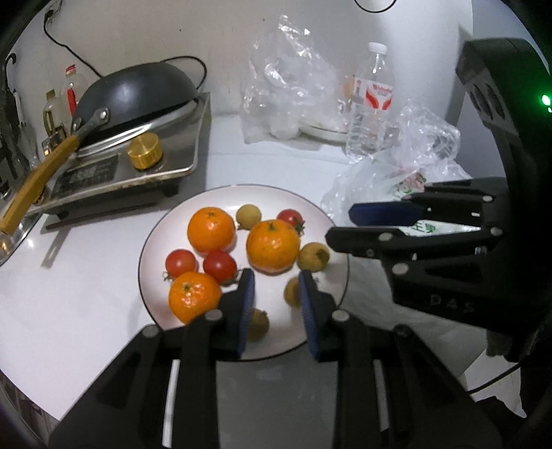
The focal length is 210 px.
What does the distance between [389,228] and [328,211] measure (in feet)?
0.442

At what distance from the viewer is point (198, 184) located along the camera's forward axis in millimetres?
287

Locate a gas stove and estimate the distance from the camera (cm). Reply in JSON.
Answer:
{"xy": [138, 166], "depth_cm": 18.5}

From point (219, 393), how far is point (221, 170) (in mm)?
293

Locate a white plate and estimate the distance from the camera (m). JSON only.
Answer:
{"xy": [315, 226], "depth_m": 0.202}

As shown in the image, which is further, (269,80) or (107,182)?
(269,80)

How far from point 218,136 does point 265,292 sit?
37.0 cm

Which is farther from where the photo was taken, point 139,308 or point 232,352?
point 139,308

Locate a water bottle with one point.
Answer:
[371,100]

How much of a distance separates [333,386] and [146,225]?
0.254 metres

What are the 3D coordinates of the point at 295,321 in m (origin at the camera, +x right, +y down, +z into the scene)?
(0.016, 0.074, 0.146)

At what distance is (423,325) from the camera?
5.35 inches

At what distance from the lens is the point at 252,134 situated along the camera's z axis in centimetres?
39.2

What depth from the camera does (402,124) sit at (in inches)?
10.81

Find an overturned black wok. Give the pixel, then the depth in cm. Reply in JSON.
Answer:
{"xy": [138, 90], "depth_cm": 24.8}

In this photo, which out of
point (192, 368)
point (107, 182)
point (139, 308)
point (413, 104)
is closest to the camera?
point (192, 368)

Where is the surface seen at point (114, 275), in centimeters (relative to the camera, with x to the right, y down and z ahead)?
(-16.8, 5.5, 17.1)

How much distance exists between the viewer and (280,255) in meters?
0.159

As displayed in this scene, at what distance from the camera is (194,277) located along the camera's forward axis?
0.445ft

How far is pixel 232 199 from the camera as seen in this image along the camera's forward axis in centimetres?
22.5

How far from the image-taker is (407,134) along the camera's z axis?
10.84 inches
